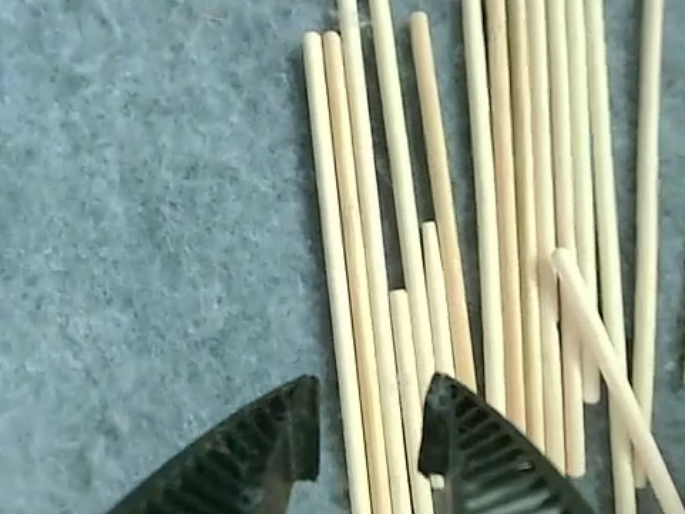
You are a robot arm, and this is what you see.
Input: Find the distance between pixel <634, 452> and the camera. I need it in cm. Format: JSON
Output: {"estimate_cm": 18.6}
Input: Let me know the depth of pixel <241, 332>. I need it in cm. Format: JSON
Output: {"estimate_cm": 18.2}
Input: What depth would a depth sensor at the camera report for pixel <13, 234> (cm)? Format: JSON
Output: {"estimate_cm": 17.9}
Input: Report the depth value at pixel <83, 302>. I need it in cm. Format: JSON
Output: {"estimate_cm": 17.9}
